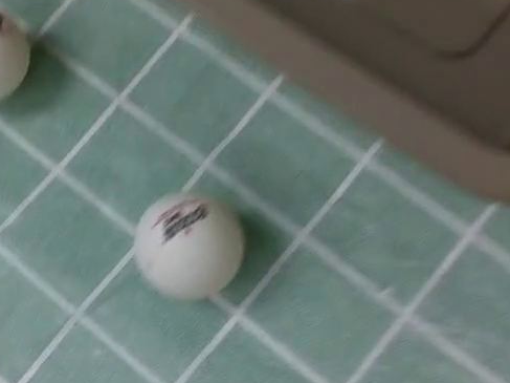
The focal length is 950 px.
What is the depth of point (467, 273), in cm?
34.6
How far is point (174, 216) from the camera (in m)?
0.331
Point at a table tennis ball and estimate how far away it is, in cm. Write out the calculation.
Location: (187, 236)
Edges: (135, 233), (241, 260)
Size in pixels = √((241 − 135)² + (260 − 233)²) = 109 px
Actual size ≈ 3.9 cm
Depth = focal length × actual size ÷ size in pixels = 950 × 3.9 ÷ 109 = 34.0 cm
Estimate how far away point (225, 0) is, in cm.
29.5
